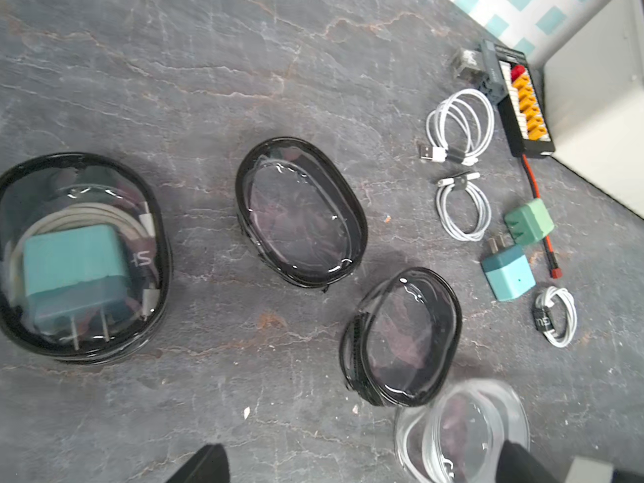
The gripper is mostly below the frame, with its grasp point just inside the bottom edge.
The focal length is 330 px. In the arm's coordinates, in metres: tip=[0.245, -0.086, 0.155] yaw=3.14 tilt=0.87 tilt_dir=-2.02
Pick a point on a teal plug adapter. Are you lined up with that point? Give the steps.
Teal plug adapter: pixel (507, 269)
Where the gripper would land if lowered vertically: (256, 419)
Offset right in the picture ~ 0.227 m
Offset up in the picture ~ 0.121 m
Picture right, in the arm's axes = (cos(yaw), sin(yaw)) = (cos(3.14), sin(3.14)) = (-1.000, 0.002)
Picture up, in the arm's axes = (-sin(yaw), cos(yaw)) = (-0.002, -1.000)
Move = offset right * picture right + offset up * picture up = 0.227 * (-1.000, 0.002) + 0.121 * (-0.002, -1.000) = (-0.227, -0.121) m
Goal = tip + move = (0.245, -0.086) + (-0.227, -0.121) = (0.018, -0.207) m
Length of the move = sqrt((-0.227)**2 + (-0.121)**2) = 0.257 m
Lined up (within 0.02 m)? 0.257 >= 0.02, so no
